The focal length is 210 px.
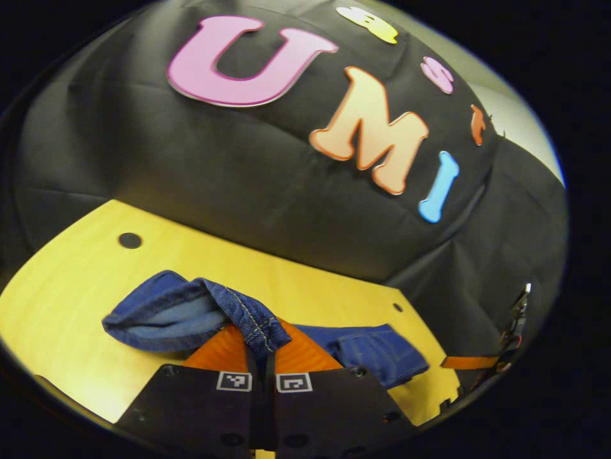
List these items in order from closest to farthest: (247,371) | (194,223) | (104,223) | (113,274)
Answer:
(247,371) < (113,274) < (104,223) < (194,223)

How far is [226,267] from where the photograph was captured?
0.401 meters

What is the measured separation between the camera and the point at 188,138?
1.087 ft

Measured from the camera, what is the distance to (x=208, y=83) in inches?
10.65

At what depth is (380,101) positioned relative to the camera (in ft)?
1.186

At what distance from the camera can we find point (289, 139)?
0.388 meters

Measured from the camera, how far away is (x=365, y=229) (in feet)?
1.856

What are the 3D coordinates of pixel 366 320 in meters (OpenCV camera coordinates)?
(0.166, 0.259, 0.458)

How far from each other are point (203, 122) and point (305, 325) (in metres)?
0.497

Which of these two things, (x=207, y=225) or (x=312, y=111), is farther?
(x=207, y=225)

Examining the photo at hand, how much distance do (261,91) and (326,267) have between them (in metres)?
0.556

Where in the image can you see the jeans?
(250, 318)

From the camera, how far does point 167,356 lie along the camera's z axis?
16.1 cm

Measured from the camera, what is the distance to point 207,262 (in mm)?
378

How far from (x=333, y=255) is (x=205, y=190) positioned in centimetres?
40.4

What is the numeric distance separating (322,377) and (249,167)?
424mm

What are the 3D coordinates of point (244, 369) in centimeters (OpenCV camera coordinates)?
(-2.4, 7.4, 7.1)

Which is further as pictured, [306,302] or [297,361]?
[306,302]
